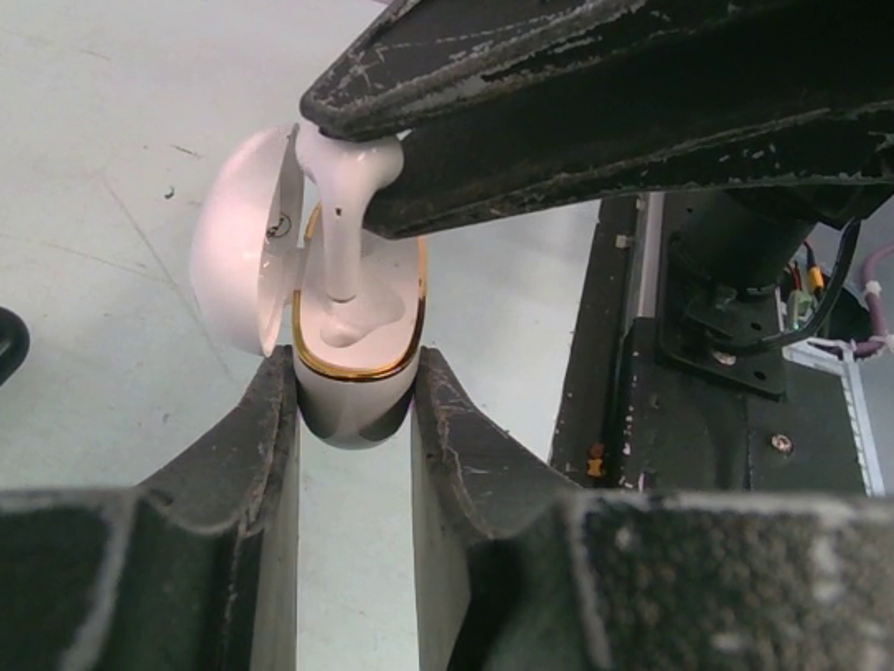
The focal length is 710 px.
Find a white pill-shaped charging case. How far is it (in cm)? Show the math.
Location: (253, 271)
Opposite edges: (210, 192), (413, 376)
Apparent size = √((413 − 210)² + (376 − 192)²) = 274 px
Actual size ≈ 4.5 cm
Distance = focal length × actual size / apparent size = 710 × 4.5 / 274 = 11.7 cm
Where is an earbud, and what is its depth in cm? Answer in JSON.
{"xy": [350, 168], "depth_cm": 10.3}
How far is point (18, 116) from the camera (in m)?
0.459
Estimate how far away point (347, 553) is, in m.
0.283
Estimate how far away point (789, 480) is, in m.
0.339
